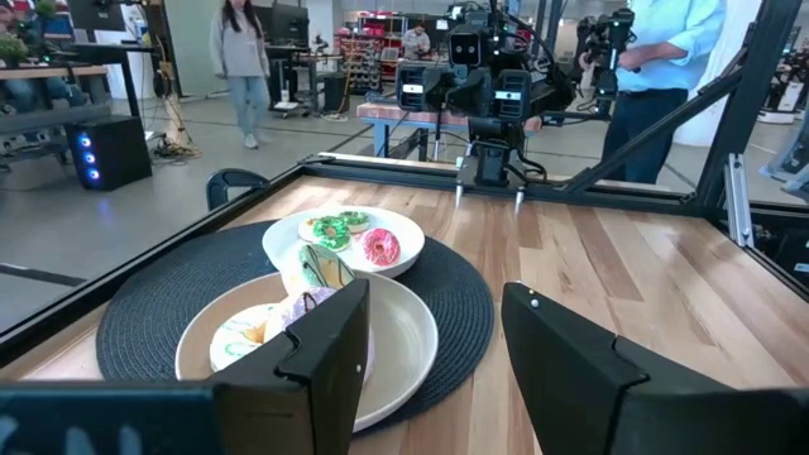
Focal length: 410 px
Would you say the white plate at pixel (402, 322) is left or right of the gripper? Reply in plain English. Relative to the end effector, the white plate at pixel (402, 322) falls on the left.
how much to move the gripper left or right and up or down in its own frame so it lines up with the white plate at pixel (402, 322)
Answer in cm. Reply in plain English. In gripper coordinates, pointing the fingers straight at the white plate at pixel (402, 322) calls for a shift of 1.5 cm left and 14.6 cm down.
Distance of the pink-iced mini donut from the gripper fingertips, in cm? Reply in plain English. The Euclidean distance from the gripper fingertips to the pink-iced mini donut is 37.2 cm.
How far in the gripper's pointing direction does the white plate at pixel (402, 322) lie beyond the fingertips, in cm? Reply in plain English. In the gripper's forward direction, the gap from the tips to the white plate at pixel (402, 322) measures 21.9 cm.
